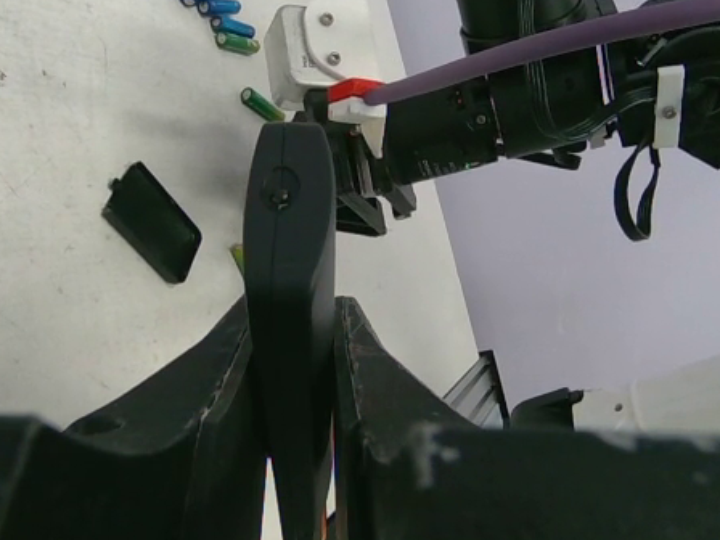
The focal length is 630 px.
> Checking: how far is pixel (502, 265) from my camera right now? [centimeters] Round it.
84
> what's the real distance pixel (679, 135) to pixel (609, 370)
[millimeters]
562
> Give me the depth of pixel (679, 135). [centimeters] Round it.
30
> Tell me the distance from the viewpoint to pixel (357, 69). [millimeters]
274
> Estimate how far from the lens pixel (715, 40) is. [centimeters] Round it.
28
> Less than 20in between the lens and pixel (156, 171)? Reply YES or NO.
YES.
